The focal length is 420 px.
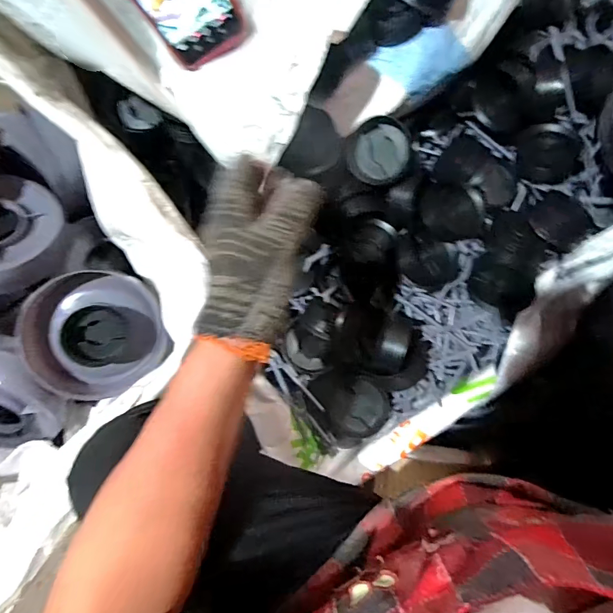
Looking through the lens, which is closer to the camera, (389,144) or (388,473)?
(389,144)

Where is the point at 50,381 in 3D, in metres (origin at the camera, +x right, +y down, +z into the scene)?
(-0.319, 0.093, 0.553)

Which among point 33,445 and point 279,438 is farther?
point 33,445

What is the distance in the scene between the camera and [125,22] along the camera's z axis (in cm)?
39.5

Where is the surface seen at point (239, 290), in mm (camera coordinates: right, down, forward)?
(-40, -10, 256)

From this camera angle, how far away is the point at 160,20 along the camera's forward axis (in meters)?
0.382

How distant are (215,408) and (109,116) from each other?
17.86 inches

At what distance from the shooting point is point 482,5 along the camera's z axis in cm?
45.3

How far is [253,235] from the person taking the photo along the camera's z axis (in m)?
0.258

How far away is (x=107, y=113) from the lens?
537mm

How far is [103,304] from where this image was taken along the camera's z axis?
52.7 cm

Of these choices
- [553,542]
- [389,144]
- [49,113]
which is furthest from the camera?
[389,144]

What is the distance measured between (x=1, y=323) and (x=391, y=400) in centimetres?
52.3

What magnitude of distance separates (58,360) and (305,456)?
33.1cm

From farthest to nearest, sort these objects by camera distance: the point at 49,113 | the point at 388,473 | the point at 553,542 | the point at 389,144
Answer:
1. the point at 388,473
2. the point at 389,144
3. the point at 49,113
4. the point at 553,542

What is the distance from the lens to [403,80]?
1.483 ft

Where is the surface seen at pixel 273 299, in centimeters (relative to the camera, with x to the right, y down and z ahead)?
(-1.9, -0.5, 25.9)

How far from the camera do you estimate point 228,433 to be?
0.962ft

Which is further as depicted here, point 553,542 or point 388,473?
point 388,473

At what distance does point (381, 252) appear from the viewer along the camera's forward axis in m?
0.531

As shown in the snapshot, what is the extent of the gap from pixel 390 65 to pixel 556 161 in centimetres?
23.4

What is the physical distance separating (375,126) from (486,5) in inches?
7.43

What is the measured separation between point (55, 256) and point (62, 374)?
0.152m
